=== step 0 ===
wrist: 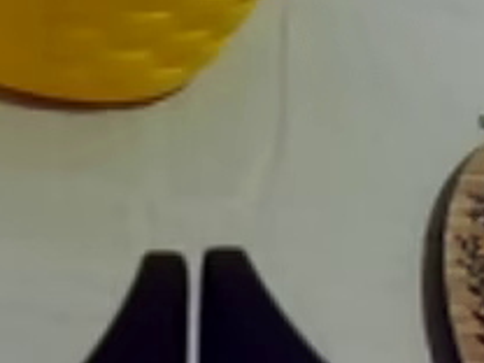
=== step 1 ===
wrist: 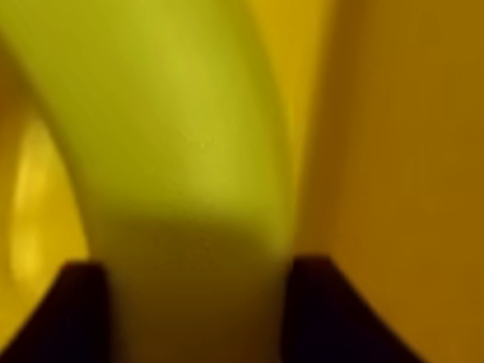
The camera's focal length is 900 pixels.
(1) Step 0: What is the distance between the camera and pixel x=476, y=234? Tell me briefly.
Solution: Approximately 413 mm.
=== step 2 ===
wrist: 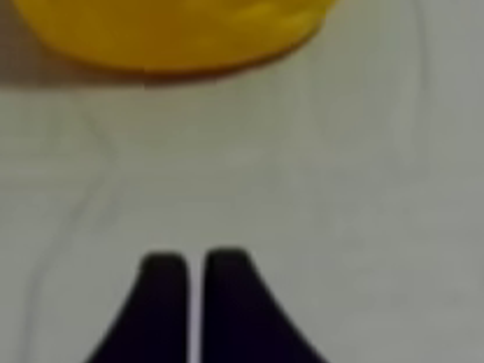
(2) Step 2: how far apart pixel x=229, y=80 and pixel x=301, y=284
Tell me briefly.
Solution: Approximately 113 mm.
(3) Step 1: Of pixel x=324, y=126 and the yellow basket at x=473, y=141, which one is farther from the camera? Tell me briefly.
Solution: Pixel x=324, y=126.
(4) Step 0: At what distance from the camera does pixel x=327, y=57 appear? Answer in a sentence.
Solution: The camera is 495 mm from pixel x=327, y=57.
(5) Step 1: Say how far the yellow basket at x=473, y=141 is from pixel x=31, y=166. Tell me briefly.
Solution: Looks like 137 mm.
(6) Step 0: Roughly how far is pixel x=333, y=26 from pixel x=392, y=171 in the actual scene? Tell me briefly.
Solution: Best guess: 114 mm.
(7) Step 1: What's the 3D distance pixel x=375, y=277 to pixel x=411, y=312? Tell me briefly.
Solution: Around 23 mm, point to point.
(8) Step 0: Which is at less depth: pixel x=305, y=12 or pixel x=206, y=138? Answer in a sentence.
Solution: Pixel x=206, y=138 is nearer.
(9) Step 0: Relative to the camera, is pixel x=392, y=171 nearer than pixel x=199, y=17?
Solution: nope
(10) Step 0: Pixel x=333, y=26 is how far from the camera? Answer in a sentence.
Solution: That's 518 mm.
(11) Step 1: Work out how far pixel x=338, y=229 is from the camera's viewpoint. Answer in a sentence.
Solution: Its depth is about 311 mm.
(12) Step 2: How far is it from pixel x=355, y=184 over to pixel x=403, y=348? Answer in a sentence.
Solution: I'd say 77 mm.
